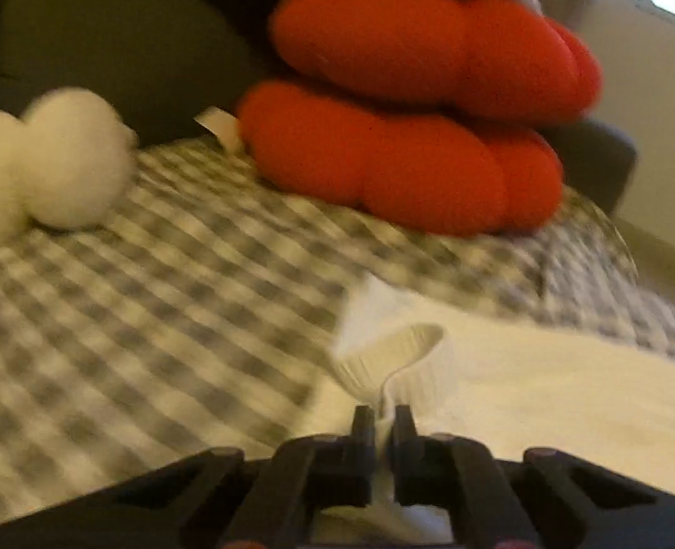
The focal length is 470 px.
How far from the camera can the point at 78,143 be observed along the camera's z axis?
11.42 inches

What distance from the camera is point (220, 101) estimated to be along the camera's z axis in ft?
1.709

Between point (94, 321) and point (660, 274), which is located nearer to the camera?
point (94, 321)

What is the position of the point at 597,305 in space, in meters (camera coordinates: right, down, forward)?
(0.207, 0.022, 0.333)

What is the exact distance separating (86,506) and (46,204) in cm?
29.4

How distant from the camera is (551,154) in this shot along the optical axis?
47.8 cm

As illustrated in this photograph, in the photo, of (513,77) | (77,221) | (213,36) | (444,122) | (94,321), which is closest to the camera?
(94,321)

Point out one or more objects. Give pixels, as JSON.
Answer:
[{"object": "cream knitted sweater", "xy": [604, 397]}]

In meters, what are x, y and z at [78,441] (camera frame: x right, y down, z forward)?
(-0.120, 0.073, 0.181)

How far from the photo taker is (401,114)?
0.408 meters

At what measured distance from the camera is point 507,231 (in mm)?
426

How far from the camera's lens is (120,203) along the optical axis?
34.5 cm

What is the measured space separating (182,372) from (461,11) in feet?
1.176

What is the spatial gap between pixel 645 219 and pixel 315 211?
2024 mm

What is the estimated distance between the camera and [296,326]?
276mm

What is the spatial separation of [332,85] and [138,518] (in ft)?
1.454

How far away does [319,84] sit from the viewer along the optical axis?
452mm

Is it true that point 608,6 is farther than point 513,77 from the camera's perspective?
Yes
